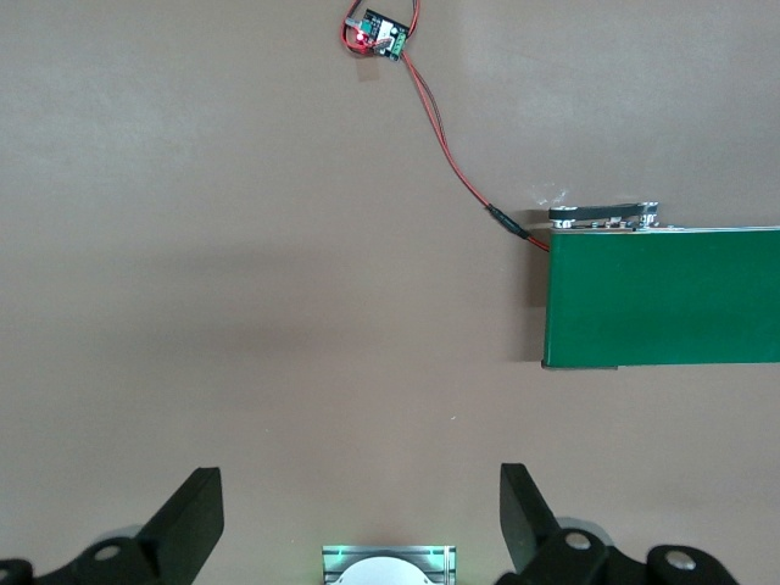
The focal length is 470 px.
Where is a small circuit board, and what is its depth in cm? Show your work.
Location: (385, 35)
Edge pixels: (356, 24), (404, 45)
Apparent size = √((404 − 356)² + (45 − 24)²) = 52 px
Real size ≈ 5.4 cm
Depth = focal length × real size / apparent size = 470 × 5.4 / 52 = 48.8 cm
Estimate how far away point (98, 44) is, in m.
0.509
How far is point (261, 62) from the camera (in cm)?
51.0
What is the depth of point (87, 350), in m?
0.610
